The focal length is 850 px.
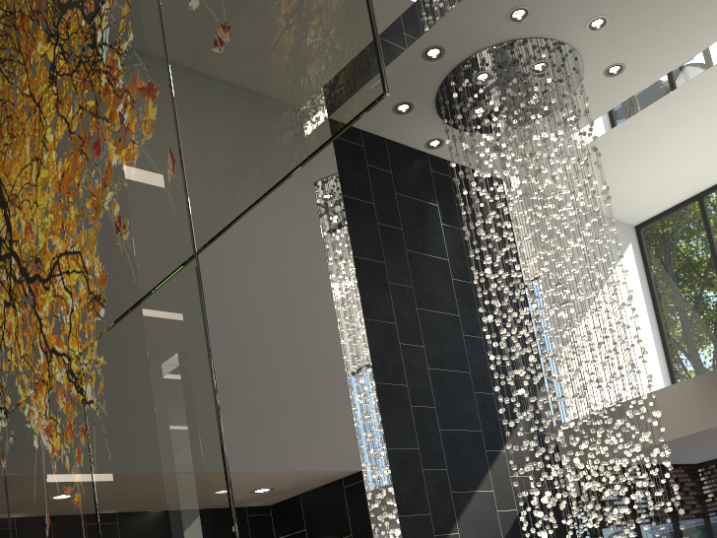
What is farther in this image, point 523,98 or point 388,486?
point 523,98

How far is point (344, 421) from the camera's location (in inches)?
258

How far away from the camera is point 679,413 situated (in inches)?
300

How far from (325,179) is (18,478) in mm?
5830

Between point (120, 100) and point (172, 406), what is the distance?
22.3 inches

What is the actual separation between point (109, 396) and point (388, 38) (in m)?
5.91

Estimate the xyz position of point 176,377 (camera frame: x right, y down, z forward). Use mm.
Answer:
(-290, 173, 1372)

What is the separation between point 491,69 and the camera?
7.61m

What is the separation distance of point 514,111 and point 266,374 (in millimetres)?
3174

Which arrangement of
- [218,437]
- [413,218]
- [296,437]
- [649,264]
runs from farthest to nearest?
1. [649,264]
2. [413,218]
3. [296,437]
4. [218,437]

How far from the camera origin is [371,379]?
6.93m

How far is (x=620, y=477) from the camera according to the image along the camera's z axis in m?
6.14

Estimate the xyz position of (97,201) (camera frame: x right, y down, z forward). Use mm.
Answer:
(-473, -114, 1659)

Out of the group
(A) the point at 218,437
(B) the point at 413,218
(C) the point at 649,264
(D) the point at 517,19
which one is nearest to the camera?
(A) the point at 218,437

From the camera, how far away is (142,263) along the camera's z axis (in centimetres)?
150

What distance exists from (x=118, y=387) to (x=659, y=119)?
8.16m

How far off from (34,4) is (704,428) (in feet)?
22.6

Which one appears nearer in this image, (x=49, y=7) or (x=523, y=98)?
(x=49, y=7)

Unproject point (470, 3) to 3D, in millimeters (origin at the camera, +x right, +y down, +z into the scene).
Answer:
(840, -1898, 6865)

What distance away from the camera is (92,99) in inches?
67.6

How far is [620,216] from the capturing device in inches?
420

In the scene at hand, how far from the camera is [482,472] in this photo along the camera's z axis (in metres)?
7.34
